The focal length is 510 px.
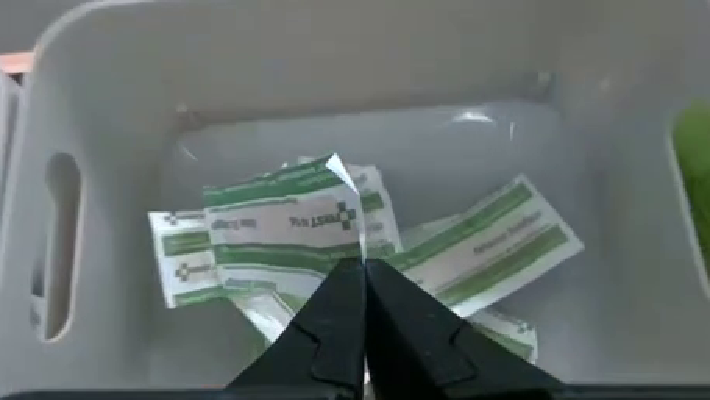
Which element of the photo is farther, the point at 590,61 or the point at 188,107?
the point at 188,107

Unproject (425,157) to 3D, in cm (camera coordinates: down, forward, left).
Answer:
(-1.8, 20.9, -2.8)

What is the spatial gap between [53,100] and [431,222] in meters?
0.140

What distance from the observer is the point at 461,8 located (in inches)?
6.23

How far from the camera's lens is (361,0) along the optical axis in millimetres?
152

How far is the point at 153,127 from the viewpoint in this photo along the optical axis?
20.1 centimetres

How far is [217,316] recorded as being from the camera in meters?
0.197

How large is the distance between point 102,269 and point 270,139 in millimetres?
84

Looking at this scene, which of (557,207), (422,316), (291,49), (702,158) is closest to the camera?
(422,316)

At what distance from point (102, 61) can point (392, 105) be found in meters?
0.111

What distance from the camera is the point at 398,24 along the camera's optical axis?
163mm

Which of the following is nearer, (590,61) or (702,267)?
(702,267)

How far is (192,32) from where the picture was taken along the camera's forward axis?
6.17 inches

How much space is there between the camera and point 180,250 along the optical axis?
0.164 metres

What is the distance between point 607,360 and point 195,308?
0.496 ft

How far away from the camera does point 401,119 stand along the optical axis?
21.3 cm

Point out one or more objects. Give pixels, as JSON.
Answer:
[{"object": "green-white strip sachet", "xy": [278, 227]}]

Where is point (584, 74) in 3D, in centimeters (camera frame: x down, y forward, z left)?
(-4.4, 18.2, -8.0)
